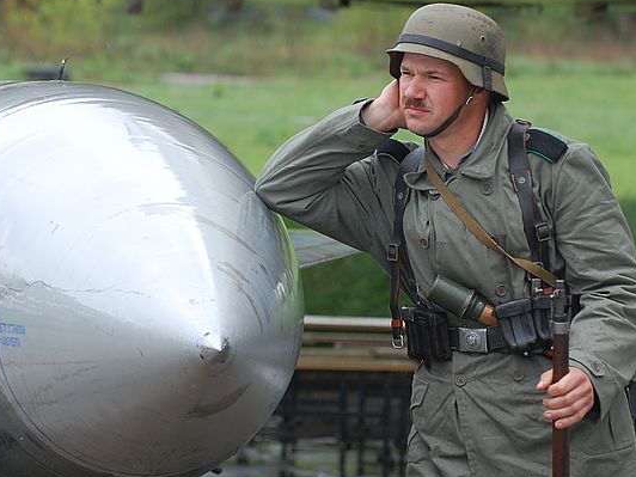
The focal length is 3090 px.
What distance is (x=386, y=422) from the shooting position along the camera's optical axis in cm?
1466

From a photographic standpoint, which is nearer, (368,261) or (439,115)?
(439,115)

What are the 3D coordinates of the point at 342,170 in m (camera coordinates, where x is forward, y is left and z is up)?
(6.75, -0.05, 0.15)

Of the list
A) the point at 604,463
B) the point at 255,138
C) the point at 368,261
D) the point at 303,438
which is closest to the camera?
the point at 604,463

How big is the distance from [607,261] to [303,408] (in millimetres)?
11297

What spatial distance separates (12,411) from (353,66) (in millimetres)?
36365

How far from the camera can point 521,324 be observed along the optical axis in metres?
6.33

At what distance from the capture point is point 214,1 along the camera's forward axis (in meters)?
46.8

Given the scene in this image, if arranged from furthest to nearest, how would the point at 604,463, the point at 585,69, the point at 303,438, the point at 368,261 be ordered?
the point at 585,69, the point at 368,261, the point at 303,438, the point at 604,463

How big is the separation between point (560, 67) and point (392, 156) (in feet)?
116

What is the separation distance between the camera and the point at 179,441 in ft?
19.8

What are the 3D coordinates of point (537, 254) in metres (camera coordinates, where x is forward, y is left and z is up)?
(6.39, -0.45, -0.03)

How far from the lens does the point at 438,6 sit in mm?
6605

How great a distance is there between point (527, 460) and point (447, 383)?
28 centimetres

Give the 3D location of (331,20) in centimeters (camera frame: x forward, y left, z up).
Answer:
(4424, -20, 311)

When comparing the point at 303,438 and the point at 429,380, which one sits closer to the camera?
the point at 429,380

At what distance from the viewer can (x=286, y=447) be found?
1623cm

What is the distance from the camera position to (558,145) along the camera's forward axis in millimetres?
6414

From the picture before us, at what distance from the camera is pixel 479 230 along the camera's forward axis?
642cm

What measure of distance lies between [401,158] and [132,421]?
129 cm

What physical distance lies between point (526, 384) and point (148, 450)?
83 cm

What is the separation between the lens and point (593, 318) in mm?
6201

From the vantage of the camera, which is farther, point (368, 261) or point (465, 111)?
point (368, 261)
